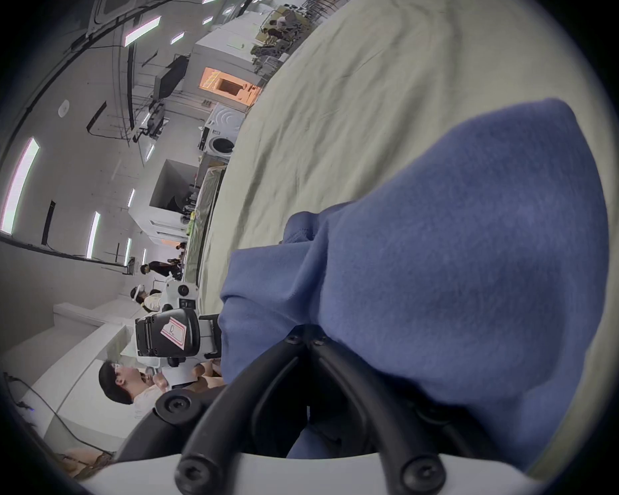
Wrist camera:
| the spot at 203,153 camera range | 253.3 cm. |
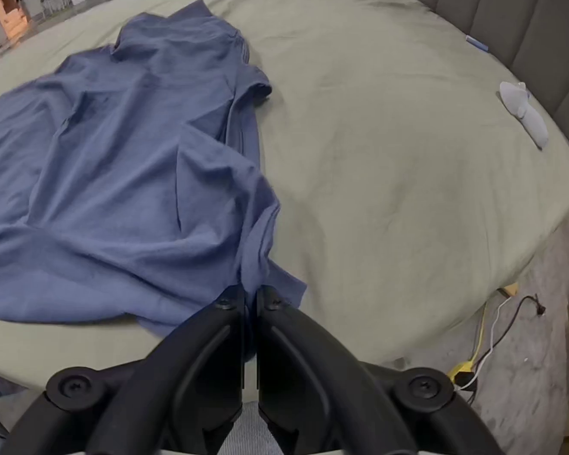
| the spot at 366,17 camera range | 35.3 cm. |
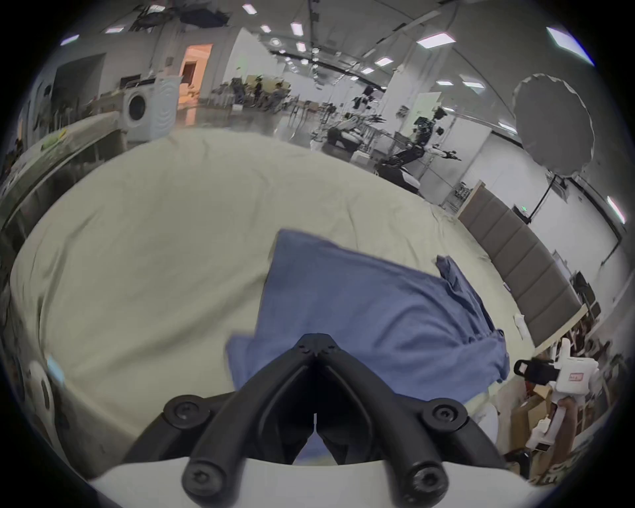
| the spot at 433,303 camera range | 36.1 cm. |
